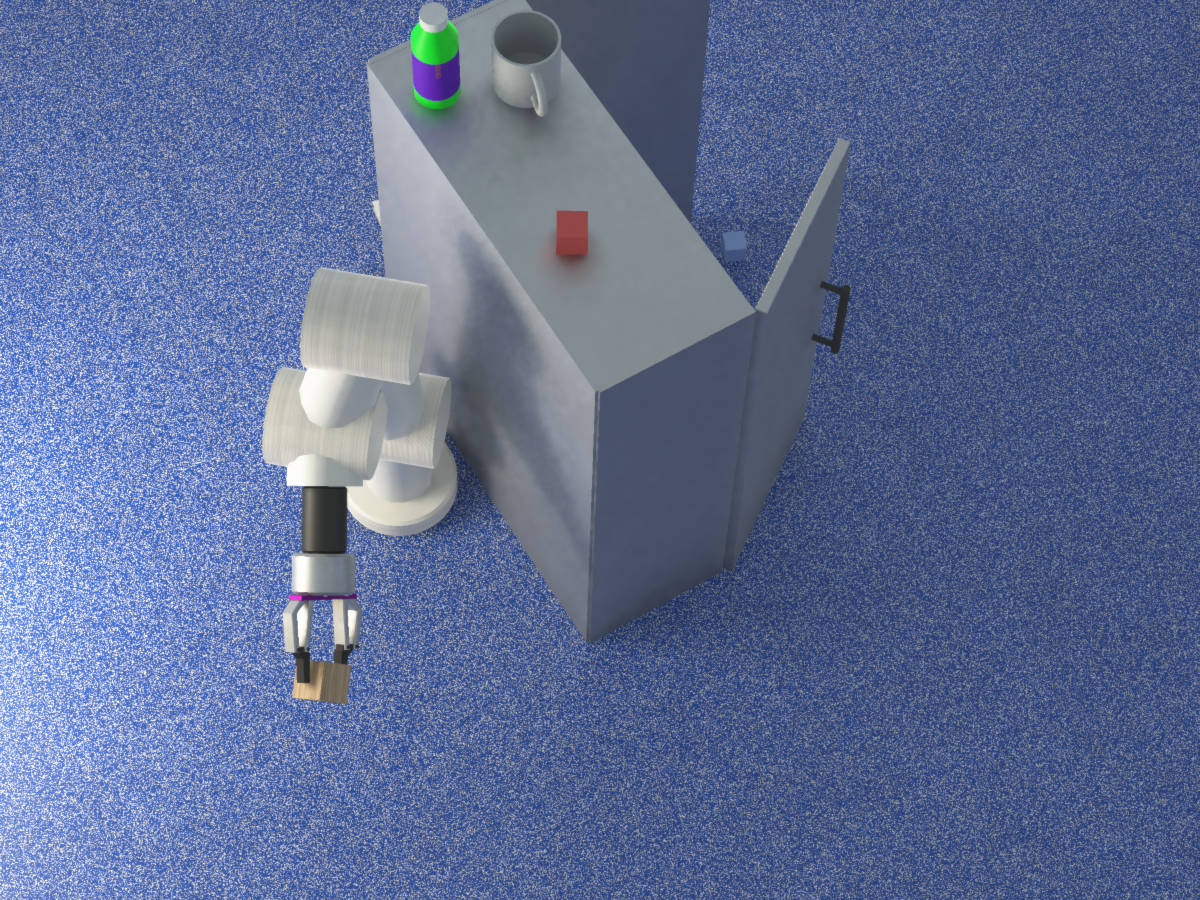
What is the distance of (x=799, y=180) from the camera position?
12.342ft

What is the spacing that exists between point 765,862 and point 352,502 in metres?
0.676

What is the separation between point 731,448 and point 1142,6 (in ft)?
3.688

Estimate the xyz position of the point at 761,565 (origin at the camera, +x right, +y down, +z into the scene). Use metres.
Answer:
(0.200, 0.143, 3.485)

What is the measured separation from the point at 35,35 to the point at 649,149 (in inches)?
36.07

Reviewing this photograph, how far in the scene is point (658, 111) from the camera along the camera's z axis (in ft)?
11.349

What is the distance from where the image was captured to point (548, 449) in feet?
10.381

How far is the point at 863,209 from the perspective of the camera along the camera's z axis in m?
3.742

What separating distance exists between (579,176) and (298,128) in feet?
2.847

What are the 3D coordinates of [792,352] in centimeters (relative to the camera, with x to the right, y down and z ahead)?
(22.2, -11.2, 324.3)

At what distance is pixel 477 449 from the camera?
136.36 inches

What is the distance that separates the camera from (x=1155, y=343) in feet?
11.976

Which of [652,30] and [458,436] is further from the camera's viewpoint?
[458,436]

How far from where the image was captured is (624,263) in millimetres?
2969

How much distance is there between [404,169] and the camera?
315.4 cm

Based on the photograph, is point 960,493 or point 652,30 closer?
point 652,30
